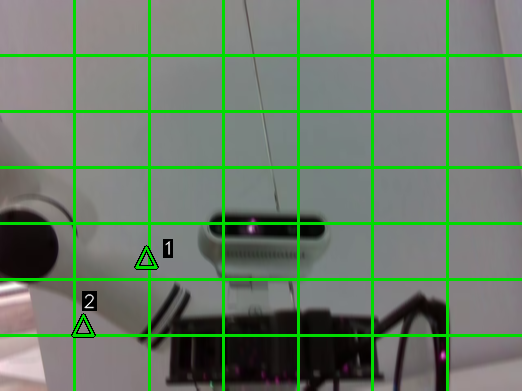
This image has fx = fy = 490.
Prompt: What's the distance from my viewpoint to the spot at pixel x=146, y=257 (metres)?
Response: 0.825 m

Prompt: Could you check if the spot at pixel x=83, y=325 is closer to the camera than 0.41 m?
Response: no

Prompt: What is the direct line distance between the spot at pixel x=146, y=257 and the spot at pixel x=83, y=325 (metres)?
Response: 0.146 m

